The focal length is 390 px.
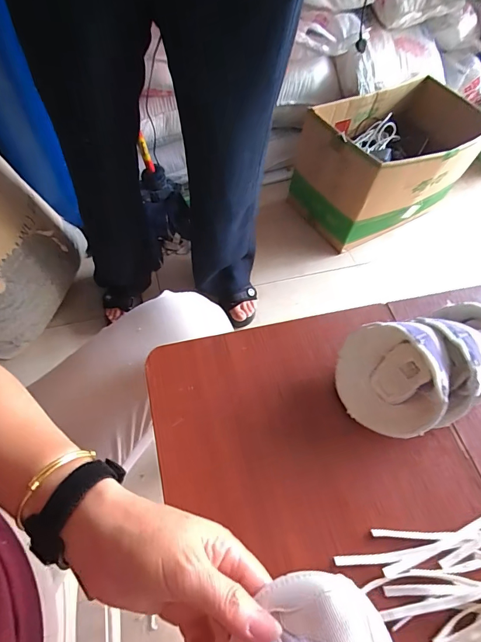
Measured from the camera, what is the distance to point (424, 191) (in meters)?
1.12

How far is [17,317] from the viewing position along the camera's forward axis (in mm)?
882

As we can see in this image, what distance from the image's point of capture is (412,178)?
1009mm

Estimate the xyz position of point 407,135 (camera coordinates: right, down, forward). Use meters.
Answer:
(0.528, -0.589, 1.222)

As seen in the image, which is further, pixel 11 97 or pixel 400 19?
pixel 400 19

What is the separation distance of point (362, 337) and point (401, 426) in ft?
0.32

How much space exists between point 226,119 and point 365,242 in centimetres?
75.0

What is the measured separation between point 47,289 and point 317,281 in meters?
0.74

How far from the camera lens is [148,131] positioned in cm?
112.3

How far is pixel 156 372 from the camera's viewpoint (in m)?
0.41

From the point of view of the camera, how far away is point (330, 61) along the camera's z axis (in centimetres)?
111.2

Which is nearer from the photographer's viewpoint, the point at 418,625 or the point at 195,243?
the point at 418,625

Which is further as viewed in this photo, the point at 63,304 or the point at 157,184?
the point at 157,184

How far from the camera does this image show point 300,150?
1.24 metres

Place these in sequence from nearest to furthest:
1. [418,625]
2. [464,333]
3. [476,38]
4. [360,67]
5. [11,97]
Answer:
[418,625], [464,333], [11,97], [360,67], [476,38]

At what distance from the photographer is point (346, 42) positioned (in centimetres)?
106.4

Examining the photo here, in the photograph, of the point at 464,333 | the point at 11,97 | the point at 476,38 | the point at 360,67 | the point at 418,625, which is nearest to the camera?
the point at 418,625

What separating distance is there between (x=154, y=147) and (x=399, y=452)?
1128mm

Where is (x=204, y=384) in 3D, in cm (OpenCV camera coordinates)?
(-3.8, 6.5, 40.7)

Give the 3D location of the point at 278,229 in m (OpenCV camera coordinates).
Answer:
(0.123, -0.303, 1.278)

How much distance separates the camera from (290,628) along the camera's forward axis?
8.82 inches

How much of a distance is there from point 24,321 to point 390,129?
3.703ft

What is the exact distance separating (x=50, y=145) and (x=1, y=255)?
501 mm
